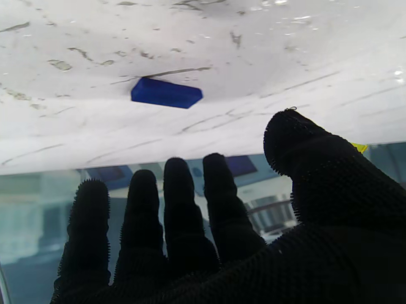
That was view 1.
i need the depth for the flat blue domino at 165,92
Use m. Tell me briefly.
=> 0.141 m.
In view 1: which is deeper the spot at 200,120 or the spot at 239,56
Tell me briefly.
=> The spot at 200,120 is the more distant one.
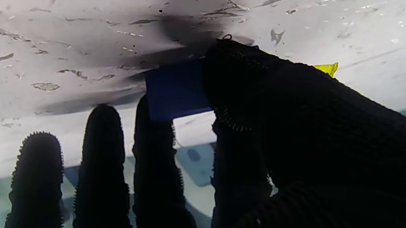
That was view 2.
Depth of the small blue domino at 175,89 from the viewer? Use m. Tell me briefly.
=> 0.108 m from the camera.
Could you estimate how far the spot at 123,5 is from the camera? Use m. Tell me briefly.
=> Approximately 0.066 m.
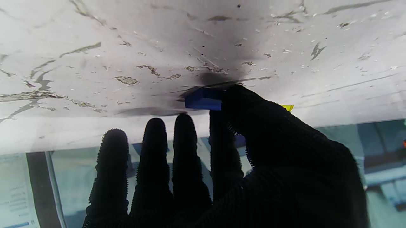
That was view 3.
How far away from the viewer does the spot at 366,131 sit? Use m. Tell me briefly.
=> Looks like 0.689 m.
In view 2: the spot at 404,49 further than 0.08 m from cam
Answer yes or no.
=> yes
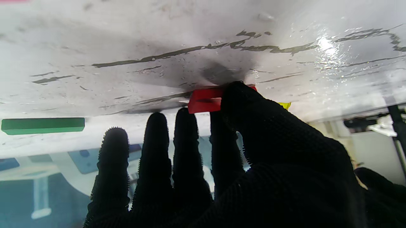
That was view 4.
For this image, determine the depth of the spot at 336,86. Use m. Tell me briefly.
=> It's roughly 0.144 m from the lens.
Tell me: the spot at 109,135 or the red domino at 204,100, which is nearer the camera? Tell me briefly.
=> The red domino at 204,100 is in front.
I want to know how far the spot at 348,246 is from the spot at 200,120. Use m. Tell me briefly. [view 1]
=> My estimate is 0.171 m.
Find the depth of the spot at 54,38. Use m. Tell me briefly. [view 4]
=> Approximately 0.044 m.
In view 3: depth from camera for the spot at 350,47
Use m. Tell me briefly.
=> 0.064 m or so.
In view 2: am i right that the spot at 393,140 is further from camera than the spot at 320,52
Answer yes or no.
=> no
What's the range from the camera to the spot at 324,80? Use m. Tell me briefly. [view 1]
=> That's 0.163 m.
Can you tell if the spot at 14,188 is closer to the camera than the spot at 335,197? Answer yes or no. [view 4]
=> no
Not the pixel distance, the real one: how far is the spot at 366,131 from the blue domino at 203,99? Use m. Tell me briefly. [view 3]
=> Somewhere around 0.911 m.
